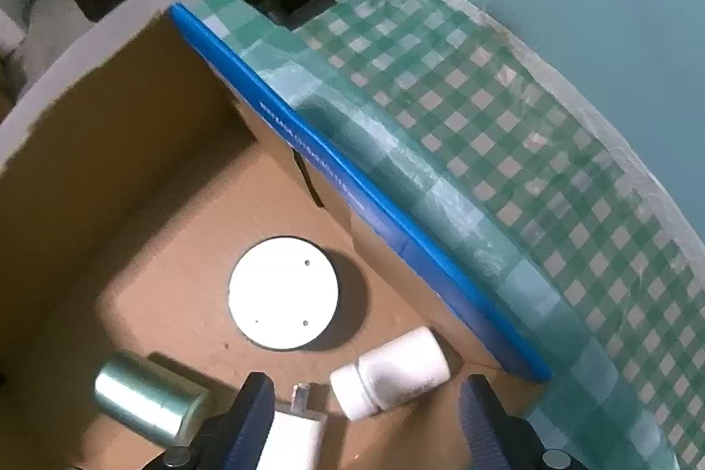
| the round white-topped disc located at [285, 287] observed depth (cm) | 19.5 |
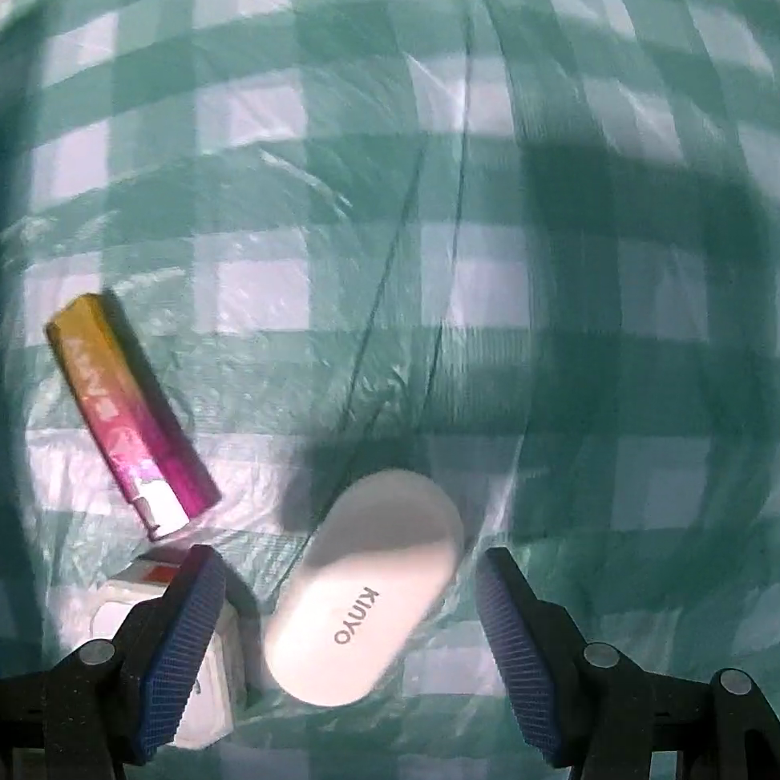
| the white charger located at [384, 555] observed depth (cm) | 11.9 |
